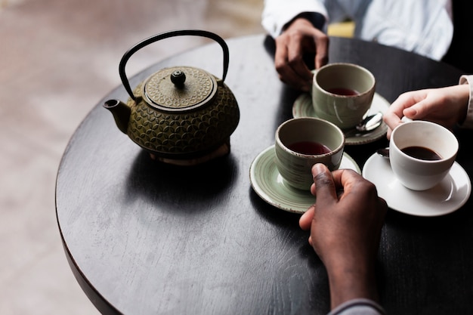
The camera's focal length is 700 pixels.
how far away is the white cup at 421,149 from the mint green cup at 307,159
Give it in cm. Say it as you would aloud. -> seventeen centimetres
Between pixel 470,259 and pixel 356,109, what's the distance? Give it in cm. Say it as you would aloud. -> twenty-seven centimetres
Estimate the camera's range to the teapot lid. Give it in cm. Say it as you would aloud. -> ninety-four centimetres
